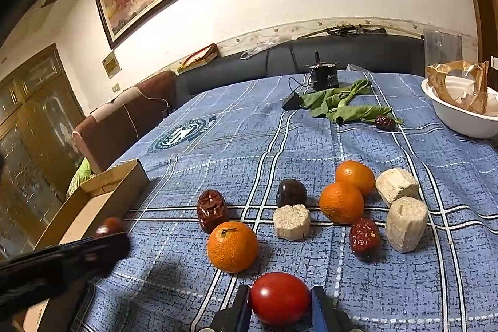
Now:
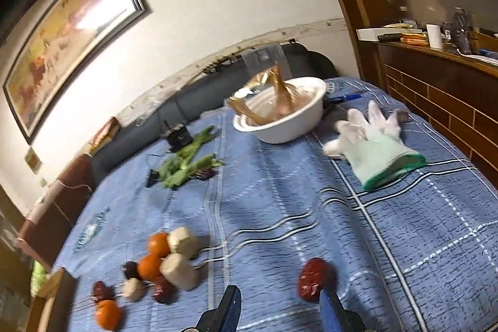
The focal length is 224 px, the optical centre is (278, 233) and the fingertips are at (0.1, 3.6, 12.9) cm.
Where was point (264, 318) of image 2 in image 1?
out of view
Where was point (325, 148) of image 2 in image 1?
out of view
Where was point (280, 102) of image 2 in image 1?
[477, 97]
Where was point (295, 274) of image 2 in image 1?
out of view
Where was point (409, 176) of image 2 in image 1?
out of view
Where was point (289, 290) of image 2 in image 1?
out of view
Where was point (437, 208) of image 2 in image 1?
out of view
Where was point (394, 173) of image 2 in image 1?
out of view
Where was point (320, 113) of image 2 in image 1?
out of view
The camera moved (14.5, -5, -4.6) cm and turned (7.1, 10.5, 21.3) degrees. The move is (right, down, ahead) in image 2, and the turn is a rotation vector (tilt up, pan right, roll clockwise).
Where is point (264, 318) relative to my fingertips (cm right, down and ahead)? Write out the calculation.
Same point in image 1: out of view, so can't triangulate
Depth by eye: about 15.1 cm
Right of the camera: about -1.0 cm
Down from the camera: about 6.0 cm
From the fingertips = (right, down, depth) - fingertips = (-1.0, 6.0, 15.1) - (0.1, 3.6, 12.9) = (-1.1, 2.4, 2.2) cm
Between the fingers? no
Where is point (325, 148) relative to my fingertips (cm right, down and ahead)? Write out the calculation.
Same point in image 1: out of view, so can't triangulate
Depth by eye: about 23.3 cm
Right of the camera: about 5.3 cm
Down from the camera: about -9.4 cm
From the fingertips = (right, down, depth) - fingertips = (5.3, -9.4, 23.3) - (0.1, 3.6, 12.9) = (5.2, -13.0, 10.4) cm
Between the fingers? no
